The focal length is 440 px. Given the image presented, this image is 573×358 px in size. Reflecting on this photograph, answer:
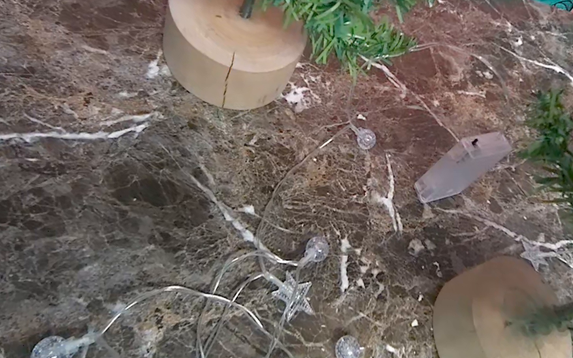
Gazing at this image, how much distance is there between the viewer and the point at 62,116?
32.2 cm

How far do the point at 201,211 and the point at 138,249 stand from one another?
0.045 metres

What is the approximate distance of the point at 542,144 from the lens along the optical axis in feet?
0.684

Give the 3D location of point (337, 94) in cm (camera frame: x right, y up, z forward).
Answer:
(5.0, 7.5, 40.7)

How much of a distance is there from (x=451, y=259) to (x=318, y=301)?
0.432 ft

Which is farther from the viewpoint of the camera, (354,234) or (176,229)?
(354,234)

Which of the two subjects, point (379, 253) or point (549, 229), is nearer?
point (379, 253)

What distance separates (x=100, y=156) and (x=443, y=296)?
0.877 ft

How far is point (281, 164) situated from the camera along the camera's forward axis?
0.358 m

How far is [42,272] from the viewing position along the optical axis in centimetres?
28.1

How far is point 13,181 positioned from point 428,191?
0.299 metres

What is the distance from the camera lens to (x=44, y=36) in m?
0.342

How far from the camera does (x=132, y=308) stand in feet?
0.936

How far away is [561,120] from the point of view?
19.9cm

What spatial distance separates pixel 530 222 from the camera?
41.8 centimetres

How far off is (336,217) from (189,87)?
0.149 meters

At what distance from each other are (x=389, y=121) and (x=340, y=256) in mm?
144

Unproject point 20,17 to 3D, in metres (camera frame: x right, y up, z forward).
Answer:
(-0.185, 0.109, 0.343)

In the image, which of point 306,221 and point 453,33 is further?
point 453,33

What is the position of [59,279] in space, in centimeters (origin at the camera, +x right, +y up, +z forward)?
(-12.6, -5.3, 28.1)

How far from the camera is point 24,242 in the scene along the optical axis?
0.933 ft

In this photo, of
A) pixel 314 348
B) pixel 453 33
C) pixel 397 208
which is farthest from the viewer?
pixel 453 33

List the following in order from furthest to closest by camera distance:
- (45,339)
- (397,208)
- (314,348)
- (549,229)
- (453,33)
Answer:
(453,33)
(549,229)
(397,208)
(314,348)
(45,339)
